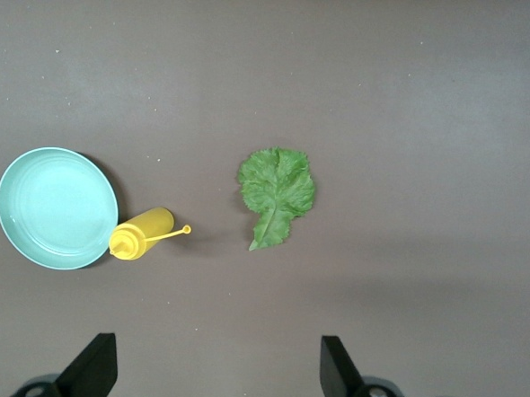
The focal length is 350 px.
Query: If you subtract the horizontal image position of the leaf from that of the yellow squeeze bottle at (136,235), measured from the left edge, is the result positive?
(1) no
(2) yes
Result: (1) no
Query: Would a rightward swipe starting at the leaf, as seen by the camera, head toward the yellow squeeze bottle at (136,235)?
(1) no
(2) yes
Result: (1) no
